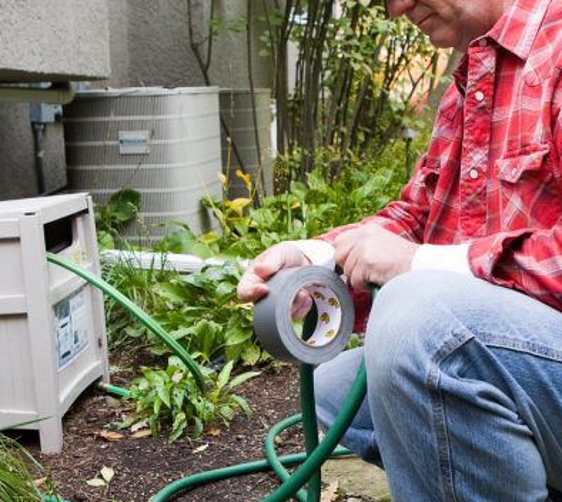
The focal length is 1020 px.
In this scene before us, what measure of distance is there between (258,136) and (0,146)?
1906mm

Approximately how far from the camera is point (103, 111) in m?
5.17

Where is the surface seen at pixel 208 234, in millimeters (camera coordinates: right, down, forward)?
(-333, -75, 4739)

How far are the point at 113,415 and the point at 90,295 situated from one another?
41 cm

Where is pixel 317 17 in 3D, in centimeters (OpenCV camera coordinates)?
(21, -135, 600)

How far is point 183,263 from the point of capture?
426 cm

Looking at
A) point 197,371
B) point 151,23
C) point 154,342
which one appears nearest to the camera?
point 197,371

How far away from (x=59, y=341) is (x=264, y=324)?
1329mm

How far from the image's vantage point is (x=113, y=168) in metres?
5.17

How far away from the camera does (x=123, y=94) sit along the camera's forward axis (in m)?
5.11

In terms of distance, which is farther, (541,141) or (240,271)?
(240,271)

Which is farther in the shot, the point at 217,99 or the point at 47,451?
the point at 217,99

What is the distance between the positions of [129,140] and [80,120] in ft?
0.91

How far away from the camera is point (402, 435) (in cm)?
146

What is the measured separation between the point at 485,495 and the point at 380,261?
0.43 m

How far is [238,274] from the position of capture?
155 inches

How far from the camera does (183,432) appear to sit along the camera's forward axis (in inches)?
121

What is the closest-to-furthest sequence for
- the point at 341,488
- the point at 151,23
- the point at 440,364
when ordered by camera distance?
the point at 440,364
the point at 341,488
the point at 151,23

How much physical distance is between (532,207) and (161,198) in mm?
3670

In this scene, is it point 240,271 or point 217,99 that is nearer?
point 240,271

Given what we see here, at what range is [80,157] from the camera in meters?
5.20

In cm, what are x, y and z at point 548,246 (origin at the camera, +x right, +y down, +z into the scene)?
(38, -1, 147)

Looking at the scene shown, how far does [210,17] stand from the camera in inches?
236
